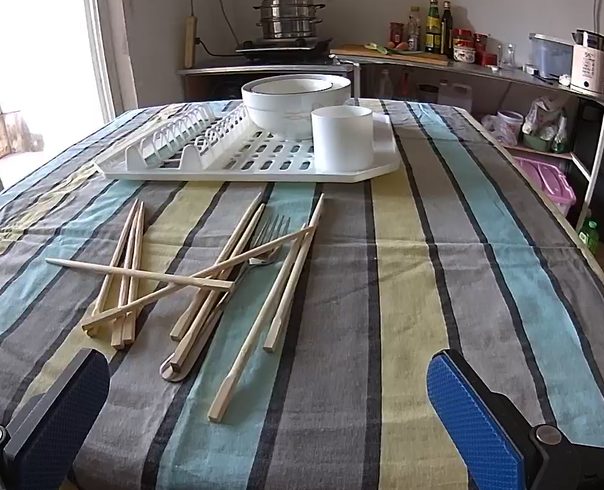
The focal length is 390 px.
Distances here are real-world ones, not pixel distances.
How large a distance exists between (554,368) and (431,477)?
0.373ft

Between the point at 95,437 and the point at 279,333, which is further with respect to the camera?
the point at 279,333

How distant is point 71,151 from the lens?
57.9 centimetres

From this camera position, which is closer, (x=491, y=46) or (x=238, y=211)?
(x=238, y=211)

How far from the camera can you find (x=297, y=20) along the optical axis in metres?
1.392

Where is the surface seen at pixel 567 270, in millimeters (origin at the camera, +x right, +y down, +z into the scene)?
(232, 22, 275)

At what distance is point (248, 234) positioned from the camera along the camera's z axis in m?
0.323

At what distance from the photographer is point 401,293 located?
0.864ft

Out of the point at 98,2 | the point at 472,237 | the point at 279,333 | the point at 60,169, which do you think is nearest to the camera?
the point at 279,333

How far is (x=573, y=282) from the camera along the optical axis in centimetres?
26.2

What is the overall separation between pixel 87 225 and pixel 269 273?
206 millimetres

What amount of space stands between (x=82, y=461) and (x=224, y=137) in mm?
433

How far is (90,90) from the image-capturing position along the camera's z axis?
1264mm

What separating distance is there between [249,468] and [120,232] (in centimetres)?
26.1

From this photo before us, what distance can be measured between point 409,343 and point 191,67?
157.9 centimetres

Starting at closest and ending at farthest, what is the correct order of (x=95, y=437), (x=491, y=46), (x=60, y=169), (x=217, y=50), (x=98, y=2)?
(x=95, y=437) < (x=60, y=169) < (x=98, y=2) < (x=491, y=46) < (x=217, y=50)

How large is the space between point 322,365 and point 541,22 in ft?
6.101

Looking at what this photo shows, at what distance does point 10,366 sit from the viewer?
7.57 inches

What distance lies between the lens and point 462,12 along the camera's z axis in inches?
55.00

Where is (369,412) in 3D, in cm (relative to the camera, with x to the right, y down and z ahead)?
(3.6, 8.6, 18.5)

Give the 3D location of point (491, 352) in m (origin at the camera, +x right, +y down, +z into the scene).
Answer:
(0.120, 0.066, 0.213)

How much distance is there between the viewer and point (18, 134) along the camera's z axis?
9.296ft

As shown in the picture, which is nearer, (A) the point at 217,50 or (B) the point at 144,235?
(B) the point at 144,235
